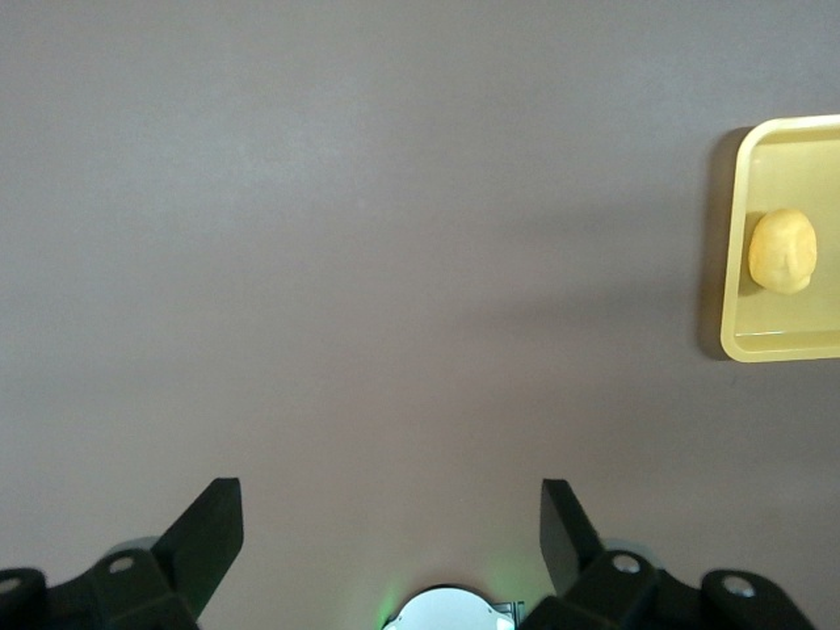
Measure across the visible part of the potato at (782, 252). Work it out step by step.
Real size ≈ 8.5 cm
Edge pixels: (772, 290), (794, 210)
Apparent size = √((794 - 772)² + (290 - 210)²) = 83 px
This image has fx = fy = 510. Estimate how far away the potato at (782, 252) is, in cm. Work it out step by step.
Distance from the camera = focal length × real size / apparent size = 510 × 8.5 / 83 = 52.2 cm
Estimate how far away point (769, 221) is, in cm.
53.4
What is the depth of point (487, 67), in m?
0.528
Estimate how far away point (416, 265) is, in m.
0.584
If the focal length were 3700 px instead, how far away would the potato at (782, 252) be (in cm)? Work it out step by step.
Distance from the camera = focal length × real size / apparent size = 3700 × 8.5 / 83 = 378.9 cm
